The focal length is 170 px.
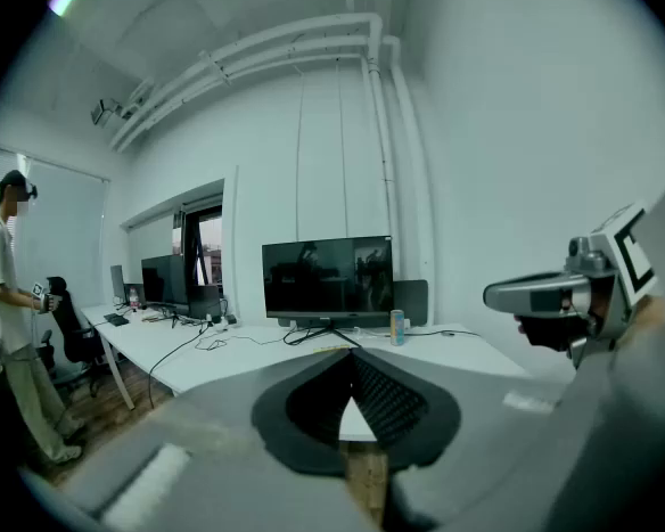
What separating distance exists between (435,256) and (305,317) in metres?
0.730

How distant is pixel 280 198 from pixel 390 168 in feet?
2.229

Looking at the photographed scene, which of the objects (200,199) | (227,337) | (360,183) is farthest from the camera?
(200,199)

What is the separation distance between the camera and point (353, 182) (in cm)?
93.8

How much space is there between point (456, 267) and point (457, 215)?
0.908 feet

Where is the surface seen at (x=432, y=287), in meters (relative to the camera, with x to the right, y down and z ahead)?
(0.503, 0.114, 0.787)

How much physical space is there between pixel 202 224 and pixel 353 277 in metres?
1.696

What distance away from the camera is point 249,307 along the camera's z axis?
1.081m

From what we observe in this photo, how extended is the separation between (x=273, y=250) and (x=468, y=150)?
1.076 metres

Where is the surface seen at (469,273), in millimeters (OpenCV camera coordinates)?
(663, 44, 690)

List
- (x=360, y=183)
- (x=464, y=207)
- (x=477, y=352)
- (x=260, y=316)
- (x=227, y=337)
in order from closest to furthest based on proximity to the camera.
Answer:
(x=477, y=352) < (x=464, y=207) < (x=227, y=337) < (x=360, y=183) < (x=260, y=316)

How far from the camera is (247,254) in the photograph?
107.0 cm

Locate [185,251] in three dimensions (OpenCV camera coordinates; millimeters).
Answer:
(-1462, -133, 1423)

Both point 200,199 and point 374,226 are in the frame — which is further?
point 200,199

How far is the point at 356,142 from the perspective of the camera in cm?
92.0

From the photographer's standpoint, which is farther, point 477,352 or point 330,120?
point 330,120

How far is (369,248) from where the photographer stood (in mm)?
706

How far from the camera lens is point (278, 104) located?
1001 millimetres

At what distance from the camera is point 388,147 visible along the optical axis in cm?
81.8

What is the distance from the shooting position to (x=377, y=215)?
3.028 feet

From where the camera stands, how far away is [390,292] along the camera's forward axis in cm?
69.7

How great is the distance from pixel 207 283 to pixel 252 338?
1143mm

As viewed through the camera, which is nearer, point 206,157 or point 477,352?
point 477,352
